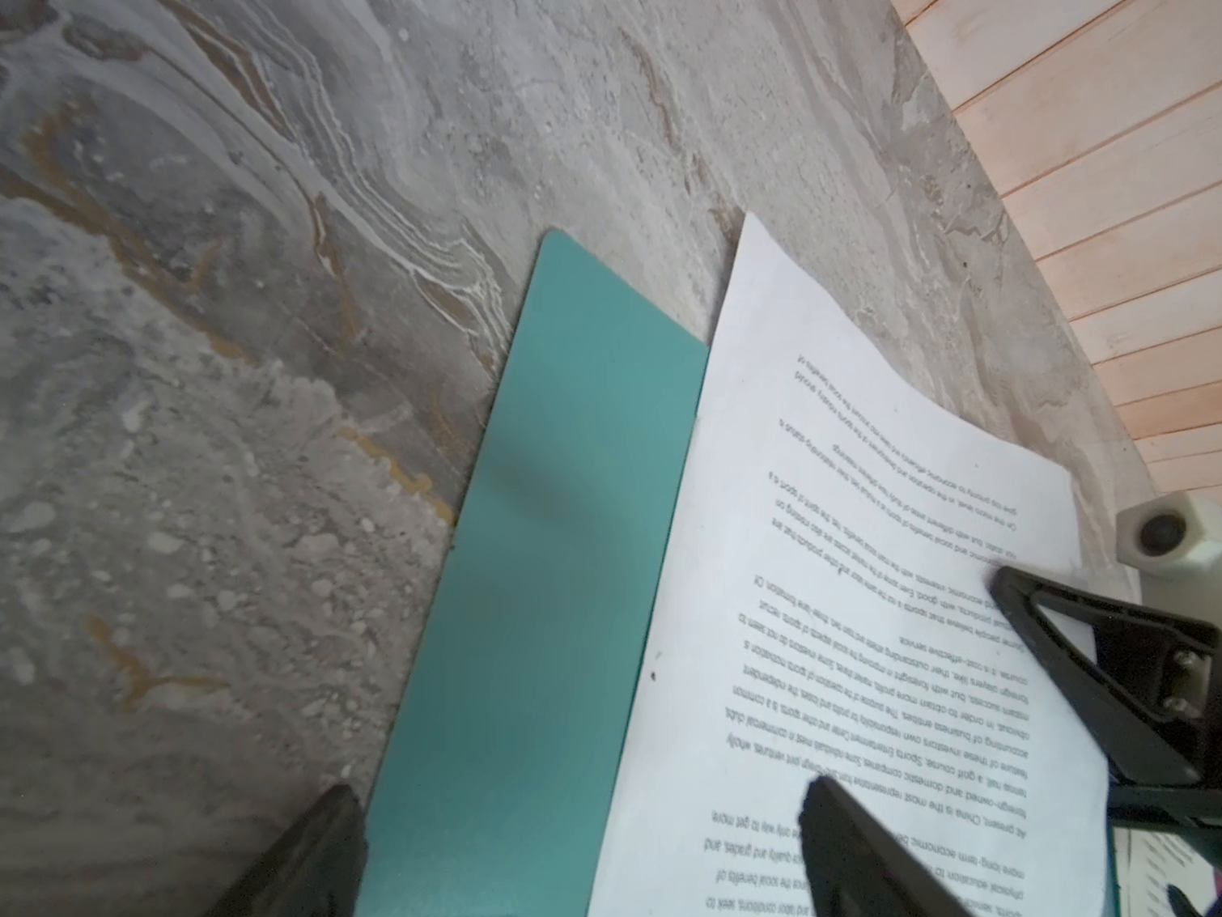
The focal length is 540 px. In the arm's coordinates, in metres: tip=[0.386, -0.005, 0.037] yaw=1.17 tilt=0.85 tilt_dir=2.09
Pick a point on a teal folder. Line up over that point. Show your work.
Teal folder: pixel (495, 780)
Where the gripper would land: (502, 777)
Offset right in the image: about -0.001 m
Offset up in the image: about 0.000 m
Image right, in the arm's axes = (cos(yaw), sin(yaw)) = (cos(1.17), sin(1.17)) = (0.390, 0.921)
Image up, in the arm's axes = (-sin(yaw), cos(yaw)) = (-0.921, 0.390)
Move = offset right * image right + offset up * image up = -0.001 * (0.390, 0.921) + 0.000 * (-0.921, 0.390) = (0.000, -0.001) m
New position = tip + move = (0.386, -0.005) + (0.000, -0.001) = (0.386, -0.006) m
Distance to move = sqrt(0.000^2 + (-0.001)^2) = 0.001 m
Lined up before the move (within 0.02 m)? 0.001 < 0.02, so yes
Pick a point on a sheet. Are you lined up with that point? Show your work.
Sheet: pixel (835, 655)
Where the gripper would land: (502, 777)
Offset right in the image: about 0.127 m
Offset up in the image: about 0.017 m
Image right, in the arm's axes = (cos(yaw), sin(yaw)) = (cos(1.17), sin(1.17)) = (0.390, 0.921)
Image up, in the arm's axes = (-sin(yaw), cos(yaw)) = (-0.921, 0.390)
Move = offset right * image right + offset up * image up = 0.127 * (0.390, 0.921) + 0.017 * (-0.921, 0.390) = (0.034, 0.124) m
New position = tip + move = (0.386, -0.005) + (0.034, 0.124) = (0.420, 0.119) m
Distance to move = sqrt(0.034^2 + 0.124^2) = 0.129 m
Lined up (within 0.02 m)? 0.129 >= 0.02, so no
